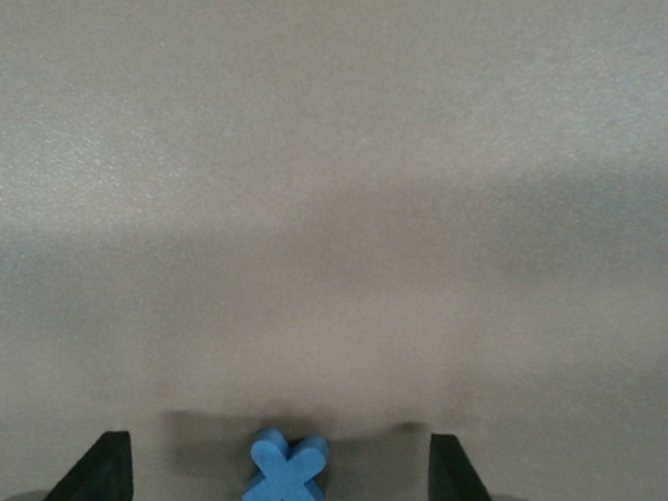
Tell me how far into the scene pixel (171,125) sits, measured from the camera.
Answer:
14.8 cm
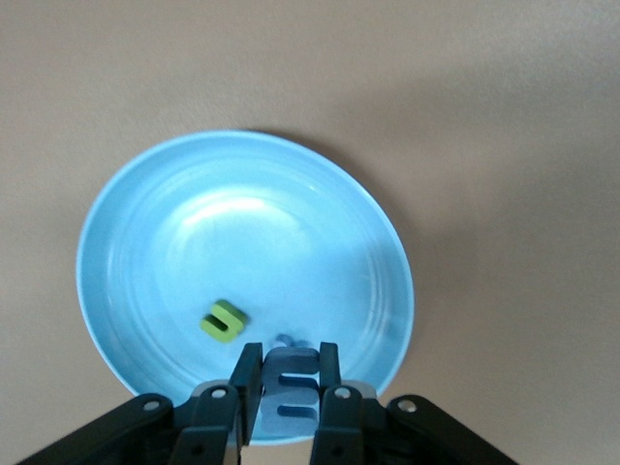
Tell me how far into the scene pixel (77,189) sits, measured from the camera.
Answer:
23.7 cm
